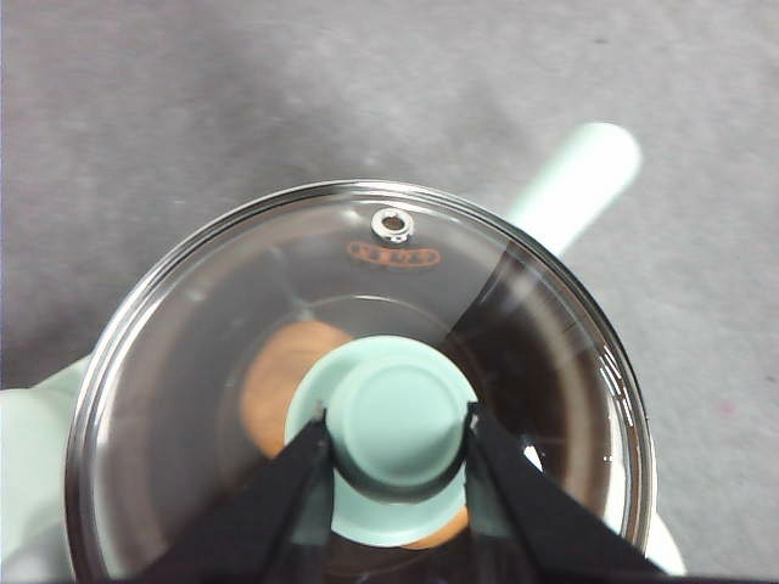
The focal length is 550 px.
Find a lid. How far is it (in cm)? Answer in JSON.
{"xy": [366, 269], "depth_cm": 18.3}
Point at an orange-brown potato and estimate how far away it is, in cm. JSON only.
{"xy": [282, 381], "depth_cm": 18.1}
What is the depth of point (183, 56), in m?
0.353
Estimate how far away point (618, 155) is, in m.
0.226
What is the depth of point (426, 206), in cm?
17.9
